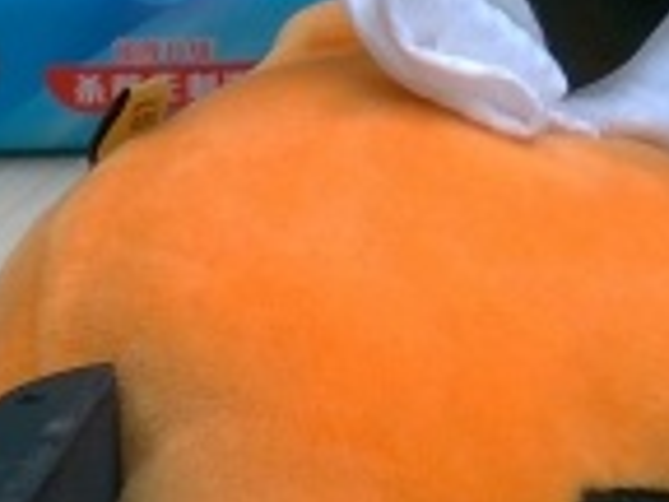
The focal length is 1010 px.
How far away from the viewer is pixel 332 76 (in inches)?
4.58

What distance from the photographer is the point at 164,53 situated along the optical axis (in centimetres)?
26.8

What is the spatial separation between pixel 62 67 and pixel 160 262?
18.5 centimetres

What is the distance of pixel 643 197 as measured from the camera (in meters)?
0.12

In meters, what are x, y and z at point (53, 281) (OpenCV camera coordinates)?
(-0.028, 0.003, 0.100)

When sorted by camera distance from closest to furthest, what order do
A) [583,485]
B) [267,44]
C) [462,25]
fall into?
[583,485]
[462,25]
[267,44]

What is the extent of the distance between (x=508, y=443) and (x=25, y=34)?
21.1cm

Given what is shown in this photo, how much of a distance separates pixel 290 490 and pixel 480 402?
18 mm

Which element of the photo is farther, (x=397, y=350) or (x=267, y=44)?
(x=267, y=44)

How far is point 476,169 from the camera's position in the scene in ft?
0.34

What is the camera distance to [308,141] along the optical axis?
104mm

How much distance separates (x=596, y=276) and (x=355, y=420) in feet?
0.10

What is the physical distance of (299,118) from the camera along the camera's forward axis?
107 millimetres

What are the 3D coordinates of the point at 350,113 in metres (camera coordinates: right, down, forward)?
(0.002, -0.014, 0.108)

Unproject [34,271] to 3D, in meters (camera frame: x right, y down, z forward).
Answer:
(-0.031, 0.002, 0.104)

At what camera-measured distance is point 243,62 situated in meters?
0.27

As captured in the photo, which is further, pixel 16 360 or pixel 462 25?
pixel 462 25

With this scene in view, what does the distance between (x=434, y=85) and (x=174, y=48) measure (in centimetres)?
16.9

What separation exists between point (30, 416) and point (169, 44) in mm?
198

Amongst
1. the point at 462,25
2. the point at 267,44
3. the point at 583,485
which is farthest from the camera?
the point at 267,44

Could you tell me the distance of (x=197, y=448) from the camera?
3.40 inches

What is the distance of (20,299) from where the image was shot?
0.338ft

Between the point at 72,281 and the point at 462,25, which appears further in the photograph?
the point at 462,25
